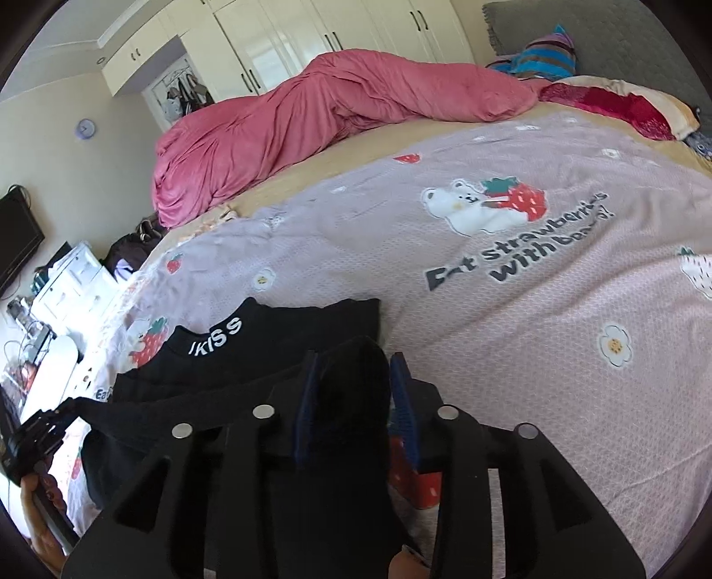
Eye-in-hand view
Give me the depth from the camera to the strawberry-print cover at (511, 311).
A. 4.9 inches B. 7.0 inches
B. 7.0 inches
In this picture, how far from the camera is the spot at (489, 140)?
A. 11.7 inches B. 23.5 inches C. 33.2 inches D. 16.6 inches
D. 16.6 inches
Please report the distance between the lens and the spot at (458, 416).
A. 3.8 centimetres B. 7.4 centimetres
B. 7.4 centimetres
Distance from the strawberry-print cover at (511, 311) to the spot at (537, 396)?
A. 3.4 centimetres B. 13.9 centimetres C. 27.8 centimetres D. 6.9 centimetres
D. 6.9 centimetres
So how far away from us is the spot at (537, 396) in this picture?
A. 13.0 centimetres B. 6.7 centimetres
A. 13.0 centimetres
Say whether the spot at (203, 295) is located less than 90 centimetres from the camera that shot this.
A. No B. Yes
B. Yes
